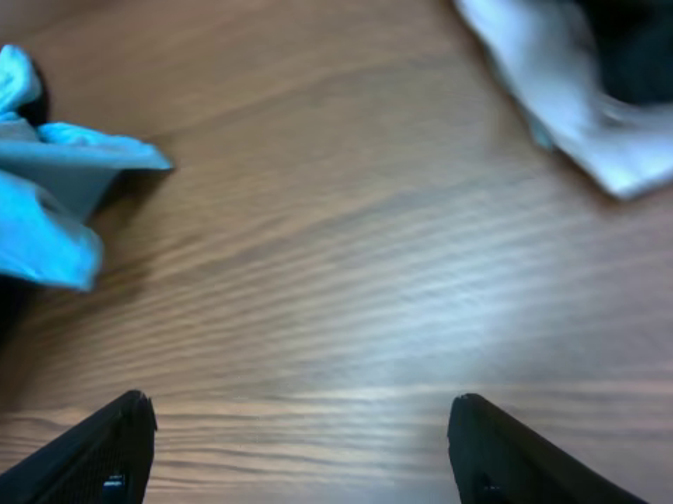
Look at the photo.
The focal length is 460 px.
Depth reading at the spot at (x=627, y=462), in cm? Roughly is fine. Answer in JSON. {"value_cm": 24}
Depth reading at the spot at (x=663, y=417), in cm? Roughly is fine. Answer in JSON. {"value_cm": 24}
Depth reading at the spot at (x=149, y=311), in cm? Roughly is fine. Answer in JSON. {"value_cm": 33}
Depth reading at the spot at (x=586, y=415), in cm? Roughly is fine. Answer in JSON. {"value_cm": 24}
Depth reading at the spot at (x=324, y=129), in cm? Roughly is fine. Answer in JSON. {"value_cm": 32}
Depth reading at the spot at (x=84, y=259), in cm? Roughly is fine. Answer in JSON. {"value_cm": 27}
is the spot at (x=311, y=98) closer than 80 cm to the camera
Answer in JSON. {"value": true}
